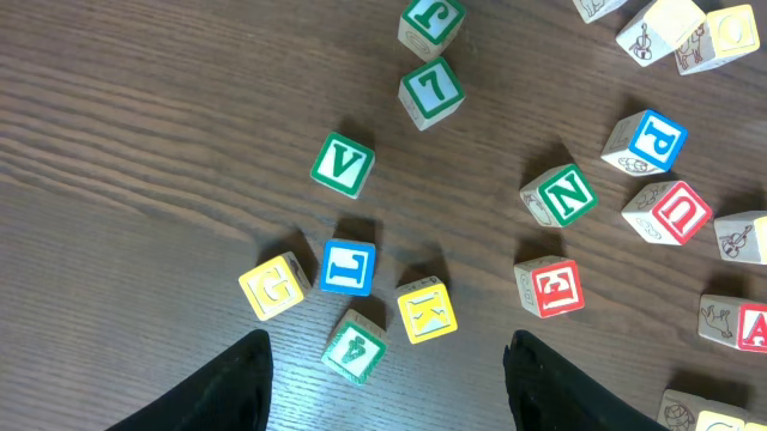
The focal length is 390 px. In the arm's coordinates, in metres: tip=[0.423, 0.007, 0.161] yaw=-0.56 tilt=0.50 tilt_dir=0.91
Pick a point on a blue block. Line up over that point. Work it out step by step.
Blue block: pixel (348, 271)
Where the gripper would land: (371, 281)
Offset right in the image ≈ -0.014 m
Offset up in the image ≈ 0.007 m
Image right, in the arm's axes = (cos(yaw), sin(yaw)) = (cos(-0.56), sin(-0.56)) = (0.847, -0.531)
Image up, in the arm's axes = (-sin(yaw), cos(yaw)) = (0.531, 0.847)
Move = offset right × image right + offset up × image up = -0.014 × (0.847, -0.531) + 0.007 × (0.531, 0.847) = (-0.008, 0.013) m
Goal = tip + move = (0.423, 0.007) + (-0.008, 0.013) = (0.415, 0.020) m
Distance to move = √((-0.008)² + 0.013²) = 0.015 m
Lined up to begin with (within 0.02 m)? 0.015 < 0.02, so yes
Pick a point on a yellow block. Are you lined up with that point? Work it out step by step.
Yellow block: pixel (424, 304)
Where the gripper would land: (371, 281)
Offset right in the image ≈ 0.032 m
Offset up in the image ≈ -0.013 m
Image right, in the arm's axes = (cos(yaw), sin(yaw)) = (cos(-0.56), sin(-0.56)) = (0.847, -0.531)
Image up, in the arm's axes = (-sin(yaw), cos(yaw)) = (0.531, 0.847)
Move = offset right × image right + offset up × image up = 0.032 × (0.847, -0.531) + (-0.013) × (0.531, 0.847) = (0.020, -0.028) m
Goal = tip + move = (0.423, 0.007) + (0.020, -0.028) = (0.443, -0.021) m
Distance to move = √(0.020² + (-0.028)²) = 0.034 m
Lined up (within 0.02 m)? 0.034 ≥ 0.02, so no
